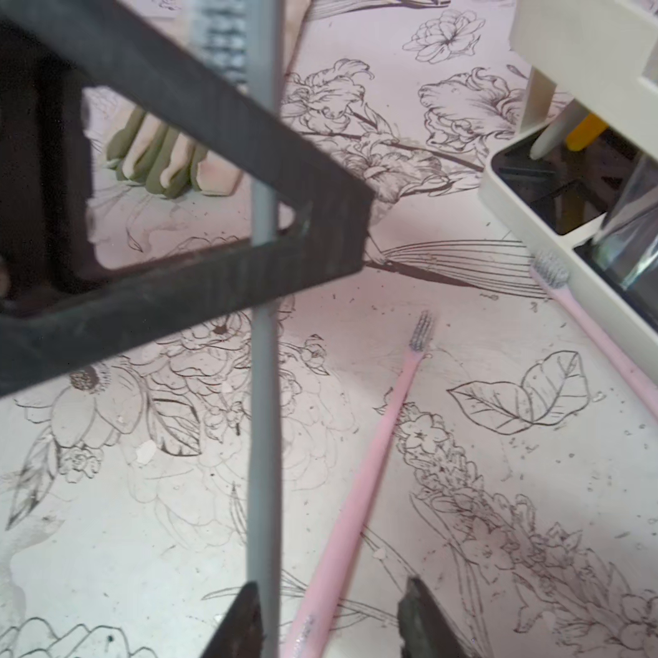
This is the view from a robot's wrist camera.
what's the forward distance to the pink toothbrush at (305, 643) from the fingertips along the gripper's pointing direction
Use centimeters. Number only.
4.3
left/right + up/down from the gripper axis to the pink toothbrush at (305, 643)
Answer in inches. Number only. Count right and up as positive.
(-0.4, -3.2)
